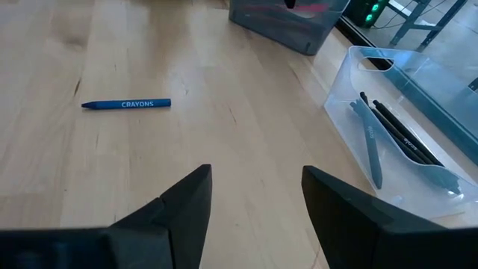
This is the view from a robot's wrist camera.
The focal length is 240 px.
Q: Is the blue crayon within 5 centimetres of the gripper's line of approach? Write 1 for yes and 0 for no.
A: 0
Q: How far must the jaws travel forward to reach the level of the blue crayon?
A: 16.4 centimetres more.
